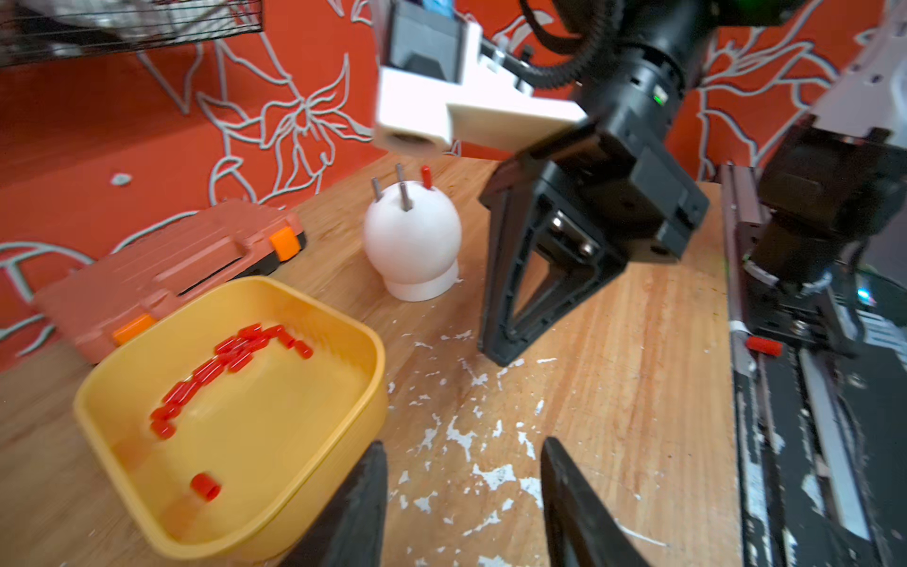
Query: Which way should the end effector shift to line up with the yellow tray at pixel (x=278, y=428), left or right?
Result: left
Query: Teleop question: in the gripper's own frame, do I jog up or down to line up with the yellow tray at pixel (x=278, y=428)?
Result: down
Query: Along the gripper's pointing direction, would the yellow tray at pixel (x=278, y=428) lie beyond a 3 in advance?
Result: yes
